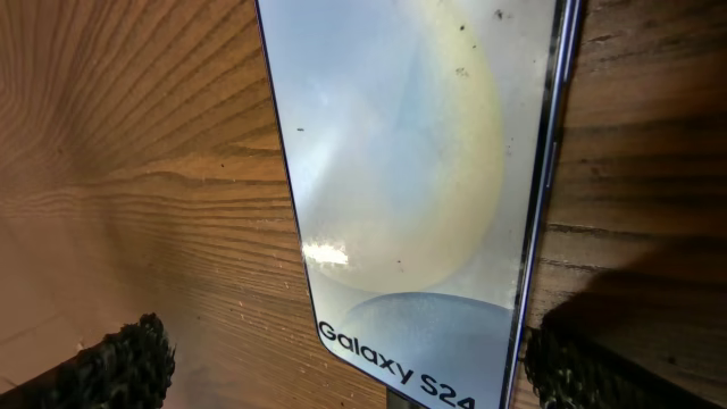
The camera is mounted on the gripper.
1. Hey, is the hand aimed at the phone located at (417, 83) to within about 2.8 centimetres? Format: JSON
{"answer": false}
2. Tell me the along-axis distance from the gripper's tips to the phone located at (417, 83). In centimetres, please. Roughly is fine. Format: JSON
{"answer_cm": 1}
